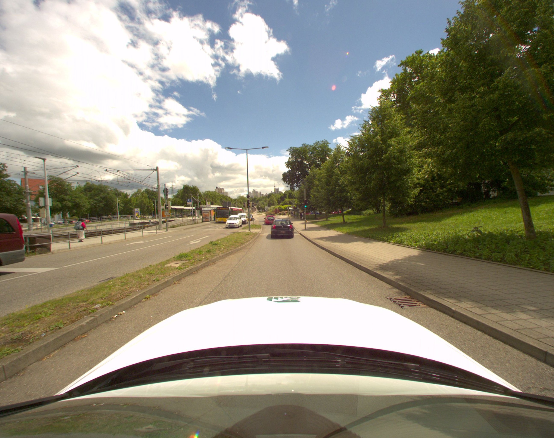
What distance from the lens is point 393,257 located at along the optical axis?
705cm

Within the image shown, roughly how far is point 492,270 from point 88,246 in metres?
17.6

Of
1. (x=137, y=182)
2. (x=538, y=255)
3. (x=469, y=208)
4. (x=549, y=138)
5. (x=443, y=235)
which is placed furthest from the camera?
(x=137, y=182)

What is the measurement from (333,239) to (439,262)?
6.71 meters

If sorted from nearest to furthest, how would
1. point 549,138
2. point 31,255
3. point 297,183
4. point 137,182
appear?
point 549,138
point 31,255
point 137,182
point 297,183

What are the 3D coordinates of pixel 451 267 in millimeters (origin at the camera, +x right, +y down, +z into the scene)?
(4465, 1279, 5419)

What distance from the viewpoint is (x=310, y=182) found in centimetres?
4154

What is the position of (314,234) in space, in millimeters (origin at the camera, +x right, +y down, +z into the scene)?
(2638, 1280, 16488)

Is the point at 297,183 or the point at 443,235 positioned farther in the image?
the point at 297,183

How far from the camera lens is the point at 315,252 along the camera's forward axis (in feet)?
29.8

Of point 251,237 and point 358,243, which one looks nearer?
point 358,243

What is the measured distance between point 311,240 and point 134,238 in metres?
13.0

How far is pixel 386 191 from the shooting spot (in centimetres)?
1395

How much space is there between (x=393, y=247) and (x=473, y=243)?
255 cm

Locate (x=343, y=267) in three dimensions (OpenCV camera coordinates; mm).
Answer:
(1929, 1506, 6391)

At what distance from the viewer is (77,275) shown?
6065 millimetres

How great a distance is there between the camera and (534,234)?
263 inches

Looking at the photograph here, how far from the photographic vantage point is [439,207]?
1864 cm

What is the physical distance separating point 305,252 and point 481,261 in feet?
18.8

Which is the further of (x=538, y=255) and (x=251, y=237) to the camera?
(x=251, y=237)

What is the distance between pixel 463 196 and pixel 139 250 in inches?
1015

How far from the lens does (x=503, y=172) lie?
787 cm

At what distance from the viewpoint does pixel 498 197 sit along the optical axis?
16.2m
